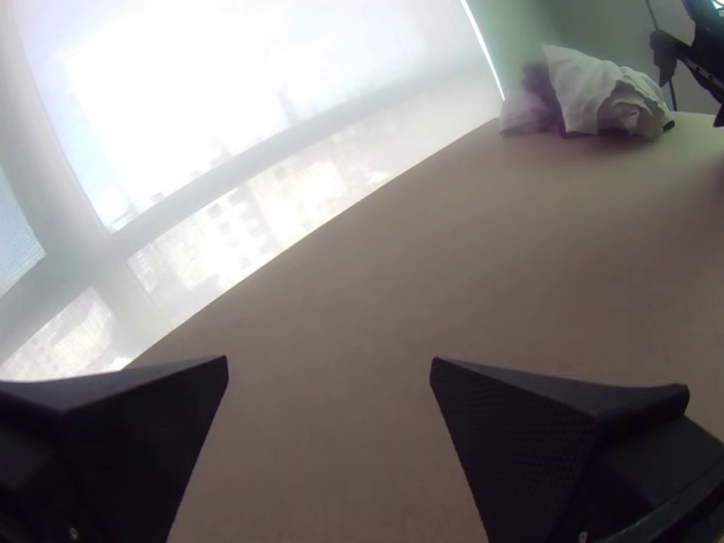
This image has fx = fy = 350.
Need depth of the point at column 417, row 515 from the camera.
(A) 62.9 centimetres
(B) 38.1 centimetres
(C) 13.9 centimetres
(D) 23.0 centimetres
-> C
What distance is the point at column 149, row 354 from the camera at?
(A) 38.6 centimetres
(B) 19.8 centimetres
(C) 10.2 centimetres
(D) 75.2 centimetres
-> A
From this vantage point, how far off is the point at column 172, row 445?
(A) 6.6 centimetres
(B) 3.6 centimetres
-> A
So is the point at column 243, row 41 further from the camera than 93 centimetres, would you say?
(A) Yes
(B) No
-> B
